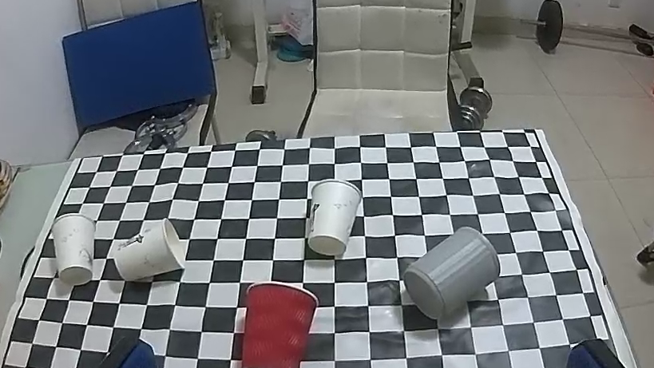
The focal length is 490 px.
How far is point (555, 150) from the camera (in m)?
2.020
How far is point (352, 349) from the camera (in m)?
0.620
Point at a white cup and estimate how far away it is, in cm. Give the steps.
Position in the image: (334, 202)
Edge pixels: (317, 253), (340, 180)
Size in pixels = sqrt((340 - 317)^2 + (253 - 180)^2) = 77 px
Real size: about 11.2 cm
Depth = focal length * real size / size in pixels = 490 * 11.2 / 77 = 71.3 cm
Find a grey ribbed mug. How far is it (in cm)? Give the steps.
Position in the image: (459, 267)
Edge pixels: (413, 302), (491, 245)
Size in pixels = sqrt((491 - 413)^2 + (302 - 245)^2) = 97 px
Real size: about 12.7 cm
Depth = focal length * real size / size in pixels = 490 * 12.7 / 97 = 64.2 cm
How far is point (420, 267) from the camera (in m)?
0.619
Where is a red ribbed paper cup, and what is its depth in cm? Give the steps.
Position in the image: (277, 310)
Edge pixels: (244, 330), (307, 340)
Size in pixels = sqrt((307 - 244)^2 + (340 - 330)^2) = 64 px
Real size: about 7.5 cm
Depth = focal length * real size / size in pixels = 490 * 7.5 / 64 = 57.4 cm
